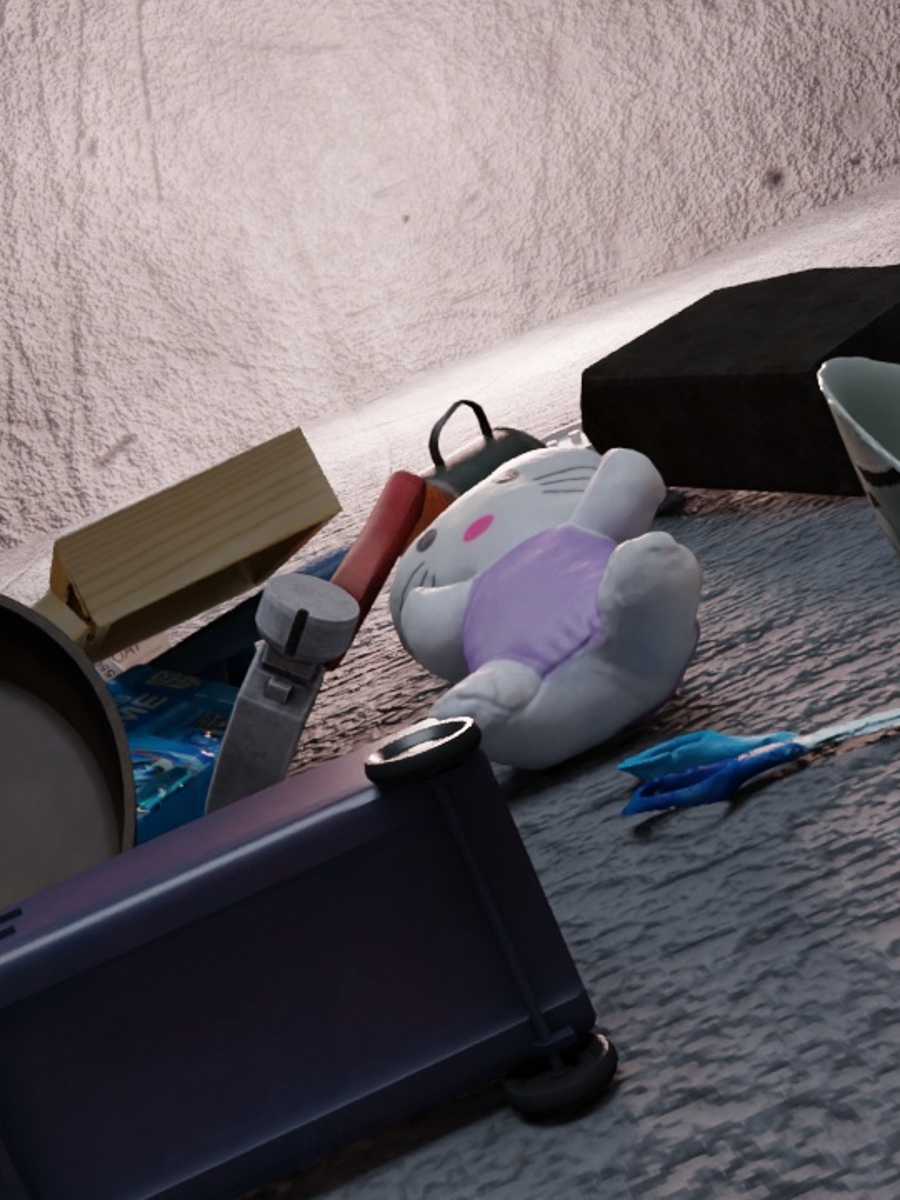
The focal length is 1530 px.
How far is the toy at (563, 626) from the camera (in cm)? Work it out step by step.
Edge pixels: (416, 662), (687, 547)
Real span ≈ 12.6 cm
Span in the image = √((687 - 416)² + (662 - 547)²) = 294 px
Depth = focal length × real span / span in the image = 1530 × 12.6 / 294 = 65.6 cm
